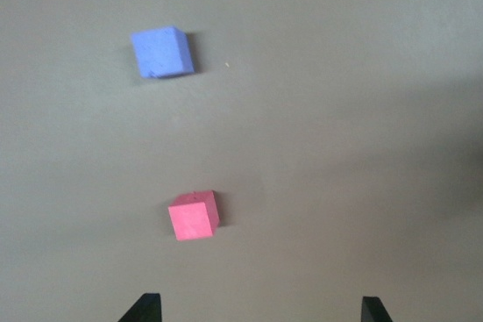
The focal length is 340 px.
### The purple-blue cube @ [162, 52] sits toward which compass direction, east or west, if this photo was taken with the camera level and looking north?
west

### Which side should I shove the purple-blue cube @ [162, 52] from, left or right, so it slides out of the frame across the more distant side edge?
left

